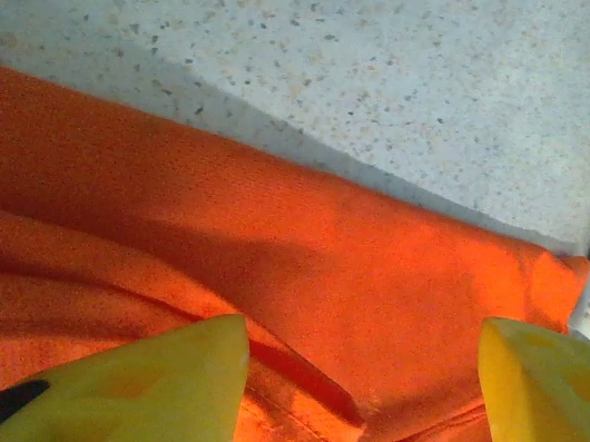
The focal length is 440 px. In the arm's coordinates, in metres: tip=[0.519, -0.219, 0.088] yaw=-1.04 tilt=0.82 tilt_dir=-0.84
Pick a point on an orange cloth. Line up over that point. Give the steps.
Orange cloth: pixel (147, 225)
Spot straight below the gripper: (216, 245)
Error right in the picture ≈ -0.019 m
Error up in the picture ≈ 0.013 m
Picture right, in the arm's axes = (cos(yaw), sin(yaw)) = (cos(-1.04), sin(-1.04)) = (0.506, -0.862)
Picture up, in the arm's axes = (-sin(yaw), cos(yaw)) = (0.862, 0.506)
Move = error right · picture right + error up · picture up = -0.019 · (0.506, -0.862) + 0.013 · (0.862, 0.506) = (0.002, 0.023) m
Target = tip + move = (0.519, -0.219) + (0.002, 0.023) = (0.521, -0.196) m
Distance to move = √(0.002² + 0.023²) = 0.023 m
Lined up before moving (within 0.02 m)? 0.023 ≥ 0.02, so no
